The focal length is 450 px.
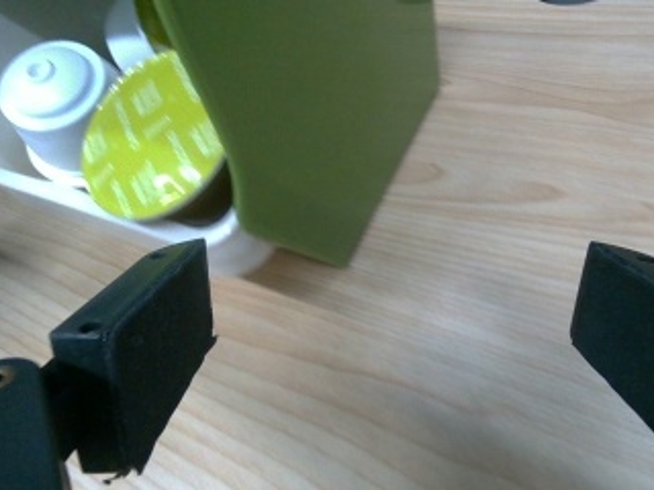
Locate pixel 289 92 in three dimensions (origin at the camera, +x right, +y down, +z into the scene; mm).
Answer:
(-10, -41, 121)

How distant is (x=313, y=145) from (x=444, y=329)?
78 mm

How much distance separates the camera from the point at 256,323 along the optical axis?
178 mm

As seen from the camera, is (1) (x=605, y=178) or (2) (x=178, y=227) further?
(1) (x=605, y=178)

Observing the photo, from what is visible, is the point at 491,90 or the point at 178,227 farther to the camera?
the point at 491,90

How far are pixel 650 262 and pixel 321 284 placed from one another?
0.391 ft

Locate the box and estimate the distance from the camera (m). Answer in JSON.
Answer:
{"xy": [313, 113], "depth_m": 0.134}

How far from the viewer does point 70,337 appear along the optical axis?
61 millimetres

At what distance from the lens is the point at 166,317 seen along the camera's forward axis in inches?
2.94

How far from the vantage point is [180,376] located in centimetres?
7.9

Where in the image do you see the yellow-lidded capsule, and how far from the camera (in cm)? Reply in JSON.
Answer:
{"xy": [150, 139], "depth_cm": 12.7}

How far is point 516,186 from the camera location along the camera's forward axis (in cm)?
18.2

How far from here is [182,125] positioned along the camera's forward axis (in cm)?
12.5

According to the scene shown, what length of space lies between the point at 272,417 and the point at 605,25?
0.251 m

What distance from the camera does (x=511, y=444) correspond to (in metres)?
0.129

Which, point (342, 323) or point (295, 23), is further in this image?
point (342, 323)

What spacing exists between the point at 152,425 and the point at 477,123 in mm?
191

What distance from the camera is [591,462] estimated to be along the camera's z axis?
4.78 inches

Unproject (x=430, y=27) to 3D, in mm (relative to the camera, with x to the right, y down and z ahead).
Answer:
(47, -99, 200)
